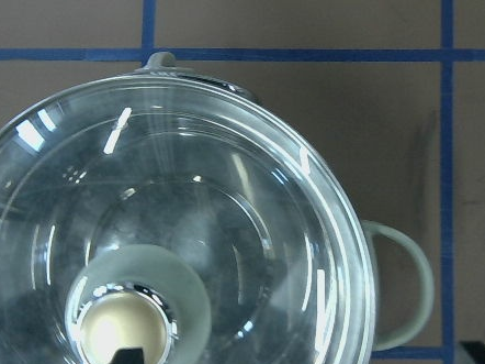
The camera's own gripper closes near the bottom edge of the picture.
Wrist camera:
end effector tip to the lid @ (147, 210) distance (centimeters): 17.4
